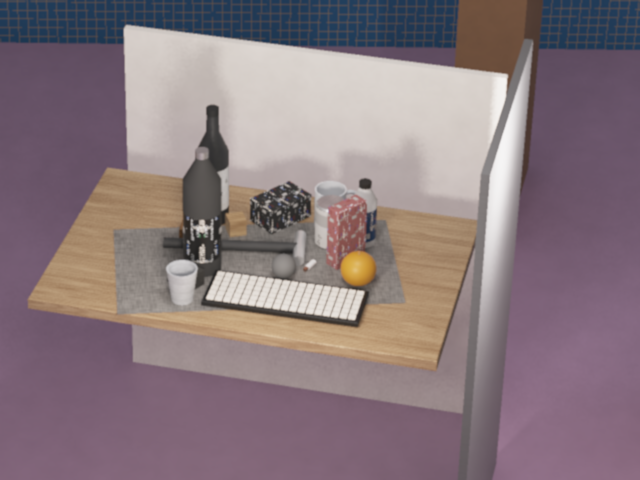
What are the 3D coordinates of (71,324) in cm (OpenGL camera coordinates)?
(-69.2, -23.5, -610.1)

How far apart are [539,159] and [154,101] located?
1.800m

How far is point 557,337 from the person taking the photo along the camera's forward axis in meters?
6.105

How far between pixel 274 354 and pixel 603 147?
165.2 cm

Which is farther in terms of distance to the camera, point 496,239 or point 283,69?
point 283,69

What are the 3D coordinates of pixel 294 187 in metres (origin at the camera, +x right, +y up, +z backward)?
(-0.061, 0.125, -5.214)

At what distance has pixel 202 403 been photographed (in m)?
5.812

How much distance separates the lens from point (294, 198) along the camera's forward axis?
5.173 meters

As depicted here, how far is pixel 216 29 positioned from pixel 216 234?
2.616 metres

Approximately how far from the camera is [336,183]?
16.966ft

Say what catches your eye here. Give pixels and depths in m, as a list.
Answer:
- box (280, 207): 5.138 m
- cube (236, 224): 5.127 m

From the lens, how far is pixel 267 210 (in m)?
5.133

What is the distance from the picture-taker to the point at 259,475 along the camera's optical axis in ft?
18.263

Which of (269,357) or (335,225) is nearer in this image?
(335,225)

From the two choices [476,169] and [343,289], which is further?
[476,169]

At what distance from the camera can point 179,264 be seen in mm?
4908

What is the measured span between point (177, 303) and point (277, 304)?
225mm

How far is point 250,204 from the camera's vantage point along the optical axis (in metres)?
5.178
